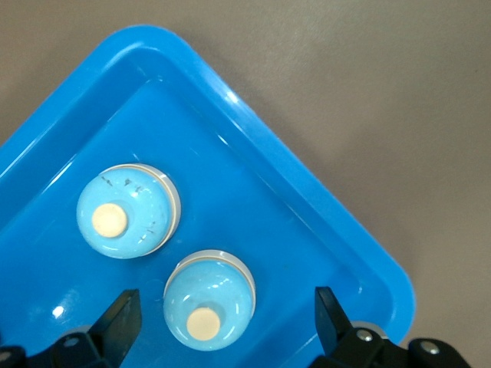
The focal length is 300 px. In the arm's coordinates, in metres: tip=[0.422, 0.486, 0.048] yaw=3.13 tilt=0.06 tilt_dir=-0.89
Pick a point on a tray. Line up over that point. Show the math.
Tray: pixel (143, 101)
Spot straight below the gripper: (231, 276)
Error right in the image ~ -0.062 m
Error up in the image ~ 0.116 m
Image right, in the arm's axes = (cos(yaw), sin(yaw)) = (cos(3.13), sin(3.13)) = (-1.000, 0.012)
Image up, in the arm's axes = (-sin(yaw), cos(yaw)) = (-0.012, -1.000)
Move = error right * image right + error up * image up = -0.062 * (-1.000, 0.012) + 0.116 * (-0.012, -1.000) = (0.061, -0.117) m
Goal = tip + move = (0.422, 0.486) + (0.061, -0.117) = (0.483, 0.369) m
Length of the move = sqrt(0.061**2 + (-0.117)**2) = 0.132 m
Lined up already (within 0.02 m)? 0.132 >= 0.02, so no
